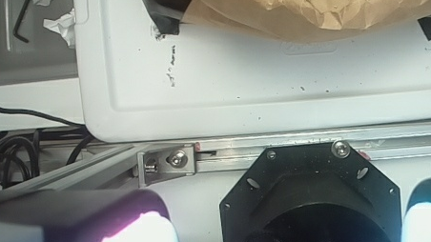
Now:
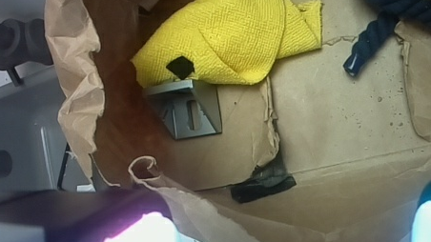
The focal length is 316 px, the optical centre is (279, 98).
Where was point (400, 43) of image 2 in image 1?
out of view
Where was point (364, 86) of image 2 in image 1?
out of view
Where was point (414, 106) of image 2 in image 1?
out of view
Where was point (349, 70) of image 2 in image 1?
out of view
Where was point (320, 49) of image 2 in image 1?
out of view
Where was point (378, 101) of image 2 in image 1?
out of view
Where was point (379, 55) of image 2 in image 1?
out of view
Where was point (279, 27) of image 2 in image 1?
out of view
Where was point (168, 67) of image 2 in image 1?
out of view
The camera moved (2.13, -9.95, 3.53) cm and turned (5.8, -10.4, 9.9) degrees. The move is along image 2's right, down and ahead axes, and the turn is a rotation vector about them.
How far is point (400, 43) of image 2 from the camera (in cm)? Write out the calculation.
Same point in image 1: out of view, so can't triangulate
Depth by eye ≈ 22.3 cm
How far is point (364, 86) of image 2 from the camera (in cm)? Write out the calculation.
Same point in image 1: out of view, so can't triangulate
Depth by eye ≈ 23.1 cm
